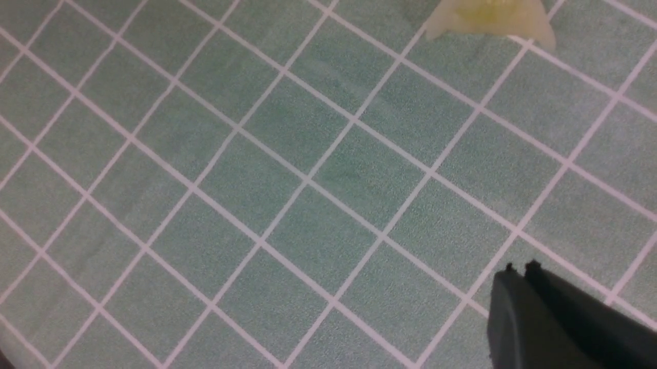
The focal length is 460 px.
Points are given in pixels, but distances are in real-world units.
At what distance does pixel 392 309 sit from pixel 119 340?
14.1cm

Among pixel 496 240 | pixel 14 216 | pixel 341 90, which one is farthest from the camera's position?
pixel 14 216

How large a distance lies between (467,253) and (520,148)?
0.185 ft

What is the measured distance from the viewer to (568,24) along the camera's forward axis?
22.8 cm

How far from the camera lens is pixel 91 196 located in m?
0.257

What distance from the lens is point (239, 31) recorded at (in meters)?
0.258

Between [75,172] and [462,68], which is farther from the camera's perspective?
[75,172]

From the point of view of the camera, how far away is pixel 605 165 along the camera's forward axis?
214 mm

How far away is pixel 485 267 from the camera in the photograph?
0.707 ft

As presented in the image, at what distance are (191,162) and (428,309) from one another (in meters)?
0.144

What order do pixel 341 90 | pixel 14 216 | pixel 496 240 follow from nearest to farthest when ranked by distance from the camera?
pixel 496 240 → pixel 341 90 → pixel 14 216

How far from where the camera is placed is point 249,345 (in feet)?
0.749

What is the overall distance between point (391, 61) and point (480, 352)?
0.148 metres

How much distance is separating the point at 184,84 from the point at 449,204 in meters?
0.157

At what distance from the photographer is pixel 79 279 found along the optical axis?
250mm

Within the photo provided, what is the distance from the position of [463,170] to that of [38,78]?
0.249m

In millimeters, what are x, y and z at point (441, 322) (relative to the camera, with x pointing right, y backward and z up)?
(47, -215, -59)

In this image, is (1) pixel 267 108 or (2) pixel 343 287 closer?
(2) pixel 343 287

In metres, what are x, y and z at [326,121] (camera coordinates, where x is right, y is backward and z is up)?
(-0.006, -0.241, 0.037)

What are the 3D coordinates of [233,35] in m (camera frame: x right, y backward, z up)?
(-0.058, -0.258, 0.087)

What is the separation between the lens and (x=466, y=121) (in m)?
0.229

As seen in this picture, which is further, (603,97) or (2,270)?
(2,270)

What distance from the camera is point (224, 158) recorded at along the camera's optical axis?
24.7 cm
